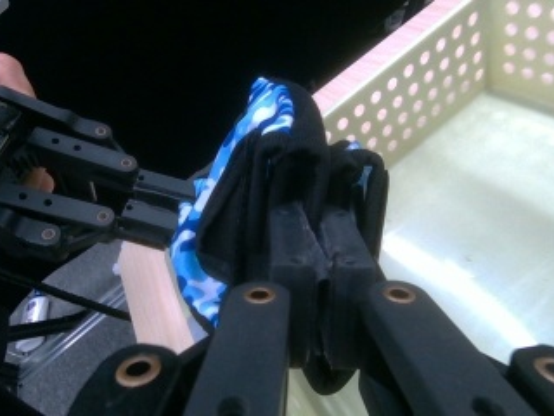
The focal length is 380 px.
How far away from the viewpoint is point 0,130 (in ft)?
0.55

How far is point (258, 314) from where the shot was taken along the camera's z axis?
6.5cm

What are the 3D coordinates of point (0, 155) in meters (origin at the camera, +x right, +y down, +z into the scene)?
(-0.124, -0.024, 0.164)

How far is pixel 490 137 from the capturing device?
276mm

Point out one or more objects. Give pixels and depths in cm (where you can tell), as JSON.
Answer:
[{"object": "basket", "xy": [440, 104], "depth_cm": 28.7}, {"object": "glove", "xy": [251, 174]}]

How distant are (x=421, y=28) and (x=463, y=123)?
0.13 meters

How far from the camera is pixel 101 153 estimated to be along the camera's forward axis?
18.5 centimetres

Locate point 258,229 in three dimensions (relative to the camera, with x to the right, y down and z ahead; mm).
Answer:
(-5, 6, 97)

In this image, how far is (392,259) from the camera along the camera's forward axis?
25.7 centimetres

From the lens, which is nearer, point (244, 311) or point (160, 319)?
point (244, 311)

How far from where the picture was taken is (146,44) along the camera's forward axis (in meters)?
0.60

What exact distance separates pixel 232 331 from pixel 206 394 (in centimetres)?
1.3

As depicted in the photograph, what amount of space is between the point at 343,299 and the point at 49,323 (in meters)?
1.42

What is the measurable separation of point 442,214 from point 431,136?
0.239 feet

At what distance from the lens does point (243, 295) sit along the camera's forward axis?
7.0 cm

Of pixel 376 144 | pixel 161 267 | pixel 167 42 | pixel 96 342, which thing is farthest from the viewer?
pixel 96 342

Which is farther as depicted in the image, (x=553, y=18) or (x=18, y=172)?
(x=553, y=18)

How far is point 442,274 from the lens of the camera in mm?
238
